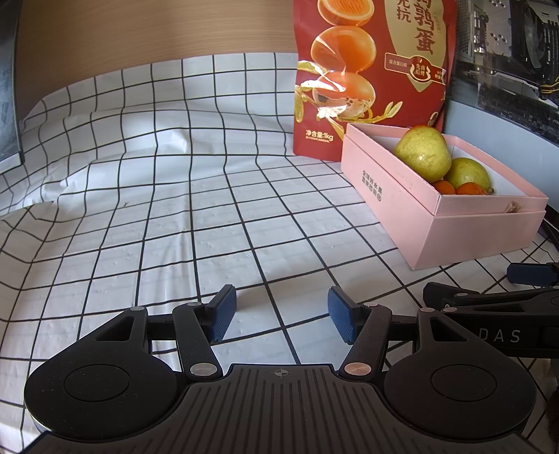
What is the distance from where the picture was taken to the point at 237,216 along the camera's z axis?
248 mm

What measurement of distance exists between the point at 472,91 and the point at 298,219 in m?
0.432

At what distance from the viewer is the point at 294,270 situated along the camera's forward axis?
0.190 metres

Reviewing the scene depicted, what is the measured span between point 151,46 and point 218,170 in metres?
0.223

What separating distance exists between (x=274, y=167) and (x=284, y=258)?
18.0 cm

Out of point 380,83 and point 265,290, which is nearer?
point 265,290

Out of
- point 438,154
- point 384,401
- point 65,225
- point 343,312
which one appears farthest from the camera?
point 65,225

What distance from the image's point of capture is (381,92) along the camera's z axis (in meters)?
0.299

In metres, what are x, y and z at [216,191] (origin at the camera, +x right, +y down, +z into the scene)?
(-0.071, -0.044, 0.288)

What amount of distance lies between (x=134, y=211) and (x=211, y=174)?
112 mm

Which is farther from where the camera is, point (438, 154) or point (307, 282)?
point (438, 154)

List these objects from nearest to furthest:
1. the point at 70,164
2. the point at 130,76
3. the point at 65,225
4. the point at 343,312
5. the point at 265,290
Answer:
the point at 343,312 → the point at 265,290 → the point at 65,225 → the point at 70,164 → the point at 130,76

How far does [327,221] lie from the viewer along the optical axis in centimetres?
24.1

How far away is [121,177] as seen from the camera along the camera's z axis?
0.894 feet

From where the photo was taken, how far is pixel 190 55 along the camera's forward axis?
0.993ft

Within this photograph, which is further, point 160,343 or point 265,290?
point 265,290

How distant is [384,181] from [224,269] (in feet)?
0.519

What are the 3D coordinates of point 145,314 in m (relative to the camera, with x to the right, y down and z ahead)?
(-0.049, 0.031, 0.084)

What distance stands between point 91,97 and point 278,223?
0.345 meters

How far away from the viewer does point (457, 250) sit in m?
0.182

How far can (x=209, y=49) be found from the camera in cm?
30.6

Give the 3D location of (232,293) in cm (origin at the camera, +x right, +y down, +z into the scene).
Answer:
(-2.6, 3.4, 13.7)

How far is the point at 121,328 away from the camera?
7.4cm
